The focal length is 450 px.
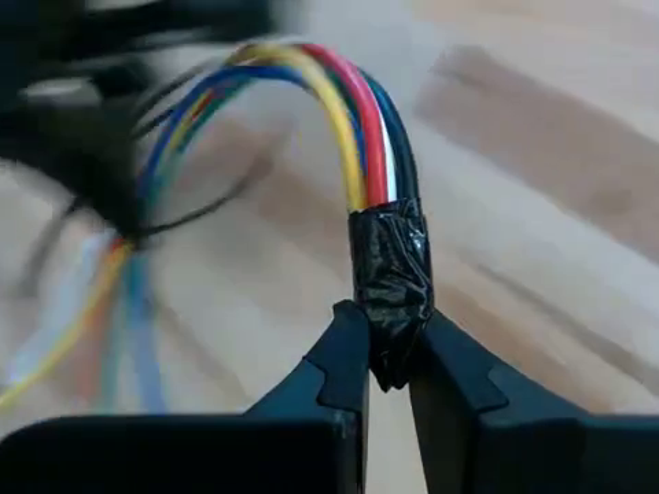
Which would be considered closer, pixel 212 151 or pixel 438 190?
pixel 438 190

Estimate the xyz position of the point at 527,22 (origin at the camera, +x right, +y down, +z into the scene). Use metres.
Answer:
(0.094, -0.106, 0.207)

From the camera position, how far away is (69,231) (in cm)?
30.3

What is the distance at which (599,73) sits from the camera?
0.635ft

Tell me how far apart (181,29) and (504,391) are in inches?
5.96

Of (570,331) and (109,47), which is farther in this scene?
(570,331)

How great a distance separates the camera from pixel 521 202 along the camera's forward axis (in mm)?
201

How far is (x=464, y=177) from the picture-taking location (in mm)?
211

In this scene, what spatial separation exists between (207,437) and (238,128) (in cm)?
24.5

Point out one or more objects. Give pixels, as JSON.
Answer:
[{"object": "cables", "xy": [343, 115]}]

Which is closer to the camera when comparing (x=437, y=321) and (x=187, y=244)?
(x=437, y=321)

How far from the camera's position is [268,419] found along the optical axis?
3.5 centimetres

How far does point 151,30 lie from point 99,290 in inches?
7.39

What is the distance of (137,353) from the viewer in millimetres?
273

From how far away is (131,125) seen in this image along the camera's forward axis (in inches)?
6.81

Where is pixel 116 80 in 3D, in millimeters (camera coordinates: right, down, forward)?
(-80, -63, 170)

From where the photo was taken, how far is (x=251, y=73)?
0.145 metres

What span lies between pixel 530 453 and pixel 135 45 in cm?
17.6
